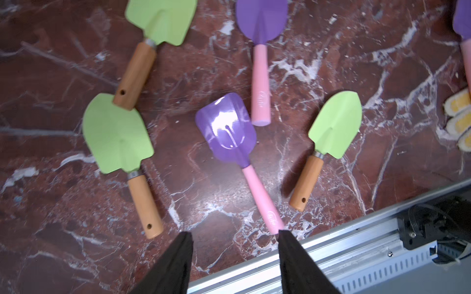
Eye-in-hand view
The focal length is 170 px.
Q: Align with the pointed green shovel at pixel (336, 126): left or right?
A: right
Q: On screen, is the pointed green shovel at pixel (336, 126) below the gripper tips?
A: nope
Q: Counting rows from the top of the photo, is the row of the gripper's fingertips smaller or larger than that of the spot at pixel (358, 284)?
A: smaller
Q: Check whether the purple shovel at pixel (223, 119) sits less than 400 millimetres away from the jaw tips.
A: yep
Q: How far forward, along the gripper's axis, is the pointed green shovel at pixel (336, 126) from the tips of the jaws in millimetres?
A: approx. 188 millimetres
